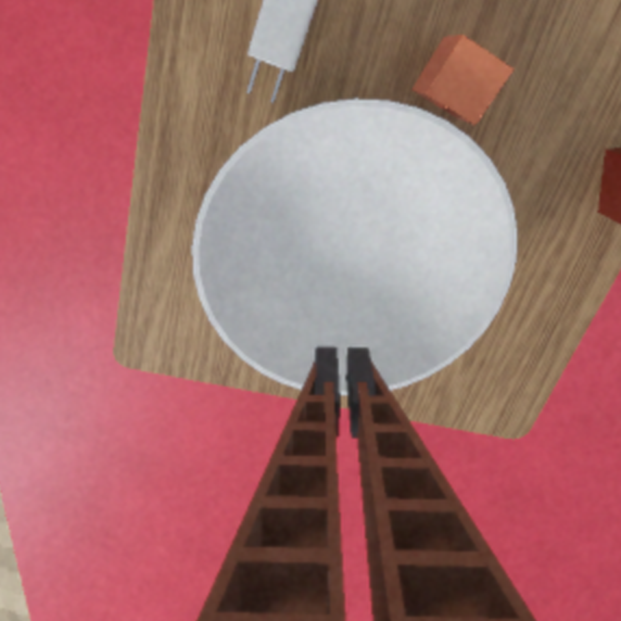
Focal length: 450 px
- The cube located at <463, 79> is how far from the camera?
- 19.7 centimetres.
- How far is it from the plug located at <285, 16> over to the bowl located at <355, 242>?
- Straight line: 12.8 centimetres.
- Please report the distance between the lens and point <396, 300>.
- Its depth is about 28.4 centimetres.
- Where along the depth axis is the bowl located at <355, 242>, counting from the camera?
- 26.8 centimetres from the camera.
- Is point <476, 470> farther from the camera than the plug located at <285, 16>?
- yep
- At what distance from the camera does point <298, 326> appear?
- Somewhere near 28.4 centimetres.
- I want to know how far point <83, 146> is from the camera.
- I'd say 23.8 centimetres.
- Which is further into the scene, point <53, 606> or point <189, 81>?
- Probably point <53, 606>.
